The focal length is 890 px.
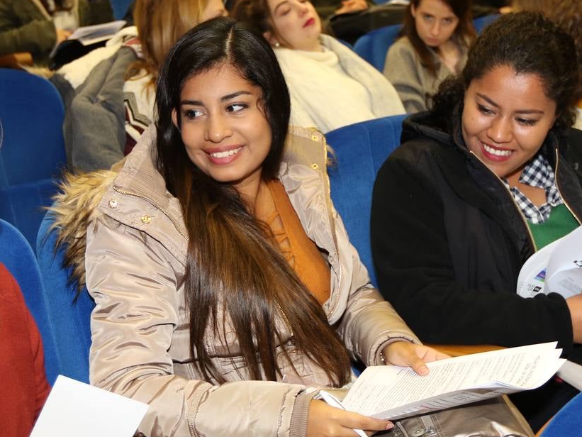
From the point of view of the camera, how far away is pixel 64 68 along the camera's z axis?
323 cm

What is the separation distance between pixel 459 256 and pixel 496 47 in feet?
1.60

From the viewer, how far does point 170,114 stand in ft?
5.88

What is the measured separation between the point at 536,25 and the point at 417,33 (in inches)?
62.3

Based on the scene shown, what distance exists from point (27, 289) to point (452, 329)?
880mm

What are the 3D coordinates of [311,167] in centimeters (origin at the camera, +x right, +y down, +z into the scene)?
(5, -11, 195)

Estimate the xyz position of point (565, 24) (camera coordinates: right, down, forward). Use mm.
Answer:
(829, -585, 2662)

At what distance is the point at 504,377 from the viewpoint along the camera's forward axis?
58.2 inches

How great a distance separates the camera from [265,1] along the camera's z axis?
3.19 m

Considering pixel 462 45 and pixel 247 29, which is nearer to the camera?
pixel 247 29

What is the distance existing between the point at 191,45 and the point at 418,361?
2.49 ft

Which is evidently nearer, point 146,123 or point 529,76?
point 529,76

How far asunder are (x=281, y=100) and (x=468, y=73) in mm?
513

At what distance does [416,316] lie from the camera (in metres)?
1.94

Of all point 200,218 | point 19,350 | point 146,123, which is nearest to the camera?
point 19,350

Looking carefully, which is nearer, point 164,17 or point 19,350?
point 19,350

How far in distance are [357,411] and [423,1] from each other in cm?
240

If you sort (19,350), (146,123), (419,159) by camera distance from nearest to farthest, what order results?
(19,350) → (419,159) → (146,123)

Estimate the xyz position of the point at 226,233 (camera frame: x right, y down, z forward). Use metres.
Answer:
(-0.13, 0.03, 1.73)

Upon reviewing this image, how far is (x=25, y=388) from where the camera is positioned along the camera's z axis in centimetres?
146

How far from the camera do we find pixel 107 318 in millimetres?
1615

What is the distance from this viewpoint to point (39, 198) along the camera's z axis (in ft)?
7.39

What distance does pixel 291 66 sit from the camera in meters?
3.15
